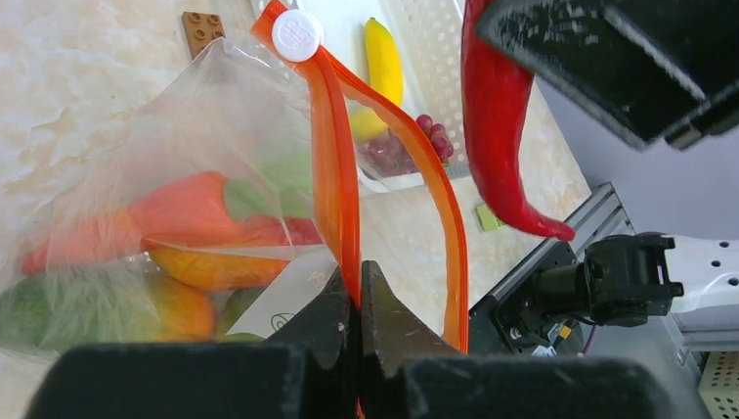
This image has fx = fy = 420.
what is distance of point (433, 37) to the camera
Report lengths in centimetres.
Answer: about 48.9 cm
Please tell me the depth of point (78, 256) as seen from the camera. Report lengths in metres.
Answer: about 0.263 m
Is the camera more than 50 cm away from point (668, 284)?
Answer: no
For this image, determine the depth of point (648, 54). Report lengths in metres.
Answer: about 0.134 m
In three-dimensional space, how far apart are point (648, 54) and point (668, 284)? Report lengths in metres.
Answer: about 0.347 m
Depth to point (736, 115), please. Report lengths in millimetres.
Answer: about 144 mm
